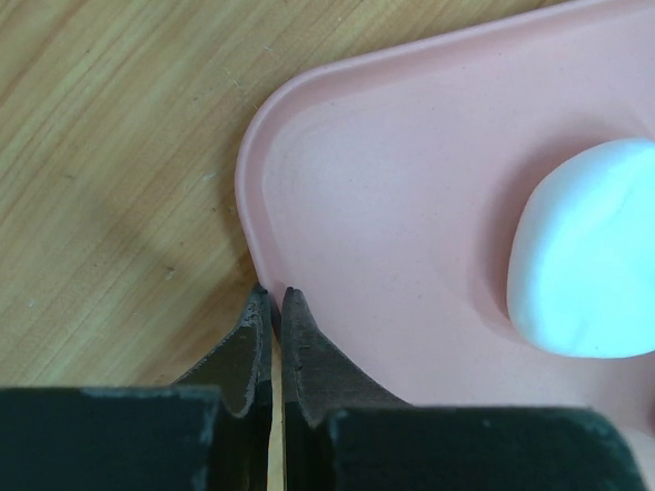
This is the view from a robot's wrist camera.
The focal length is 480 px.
Query: Depth order question: does the spot at (146, 93) come after the spot at (452, 354) going away from the camera? Answer yes or no.
Result: No
Query: Quick one: depth of the spot at (294, 271)?
Result: ~154 millimetres
Query: Seen from the camera, which is farther off, the spot at (179, 160) or the spot at (541, 44)?
Result: The spot at (541, 44)
Query: How far back from the lens is the spot at (577, 164)?
Result: ~158 millimetres
Query: Tell me the distance from the viewpoint to the spot at (237, 176).
Result: ~141 millimetres
Query: For the log: distance between the spot at (179, 160) and the spot at (237, 176)?
Result: ~18 millimetres
